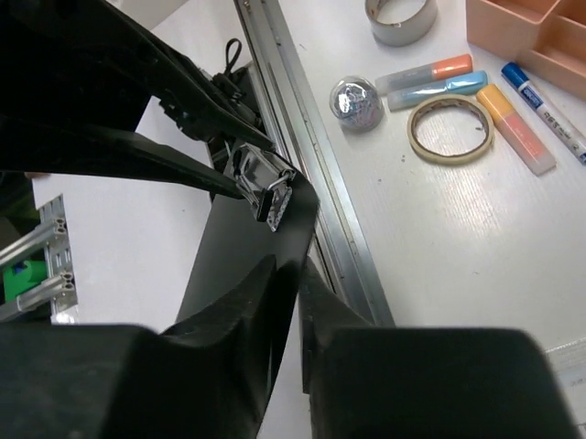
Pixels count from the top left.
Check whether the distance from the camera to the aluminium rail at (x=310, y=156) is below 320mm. No.
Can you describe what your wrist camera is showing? A black gripper is by a metal clip on a dark flat piece, over a white surface with a metal rail, rolls of tape, a shiny silver ball, some markers or glue sticks and part of an orange-pink tray.
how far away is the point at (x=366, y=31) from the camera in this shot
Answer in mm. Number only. 505
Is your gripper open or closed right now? Partly open
